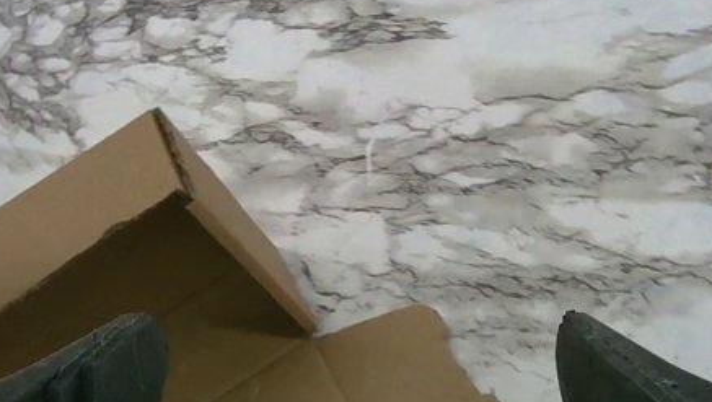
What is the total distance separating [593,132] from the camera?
295 millimetres

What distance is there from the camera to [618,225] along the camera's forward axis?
0.271 metres

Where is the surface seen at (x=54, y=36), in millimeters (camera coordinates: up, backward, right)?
(100, -443, -183)

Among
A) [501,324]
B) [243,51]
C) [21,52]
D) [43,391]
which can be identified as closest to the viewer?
[43,391]

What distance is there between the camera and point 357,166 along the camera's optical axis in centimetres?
32.3

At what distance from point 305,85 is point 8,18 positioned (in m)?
0.232

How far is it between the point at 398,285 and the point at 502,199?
0.185 feet

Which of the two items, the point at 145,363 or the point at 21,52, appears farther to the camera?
the point at 21,52

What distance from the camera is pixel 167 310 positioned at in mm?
312

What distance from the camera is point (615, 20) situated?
1.056ft

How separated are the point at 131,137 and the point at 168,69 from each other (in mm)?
166

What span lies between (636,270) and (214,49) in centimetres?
25.0

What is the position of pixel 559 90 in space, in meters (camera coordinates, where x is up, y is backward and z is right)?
(0.049, -0.311, 0.090)

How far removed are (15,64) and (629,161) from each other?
0.360 meters

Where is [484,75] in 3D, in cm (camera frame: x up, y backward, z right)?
(5.7, -32.8, 6.0)

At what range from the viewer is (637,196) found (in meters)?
0.275

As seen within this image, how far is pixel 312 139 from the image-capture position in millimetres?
340

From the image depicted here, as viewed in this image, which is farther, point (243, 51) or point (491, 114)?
point (243, 51)

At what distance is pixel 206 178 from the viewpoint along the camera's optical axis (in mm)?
250

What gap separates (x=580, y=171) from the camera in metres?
0.288

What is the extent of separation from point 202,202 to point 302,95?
0.489 feet

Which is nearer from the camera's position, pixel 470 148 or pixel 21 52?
pixel 470 148

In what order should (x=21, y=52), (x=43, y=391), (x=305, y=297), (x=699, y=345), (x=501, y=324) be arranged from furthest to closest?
(x=21, y=52), (x=305, y=297), (x=501, y=324), (x=699, y=345), (x=43, y=391)
